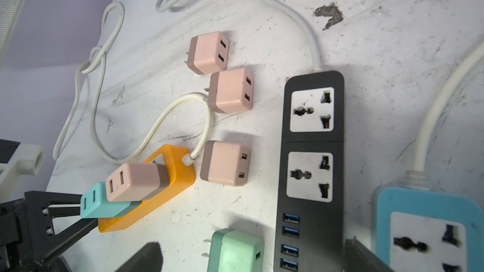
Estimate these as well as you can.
Q: If a scanner read the photo column by column starting from the right, which would it reach first: the black power strip @ column 311, row 182 or the green plug @ column 235, row 261?
A: the black power strip
Q: If I crop the image to keep only what lies left of the gripper, will the black power strip @ column 311, row 182 still be in the crop?
A: no
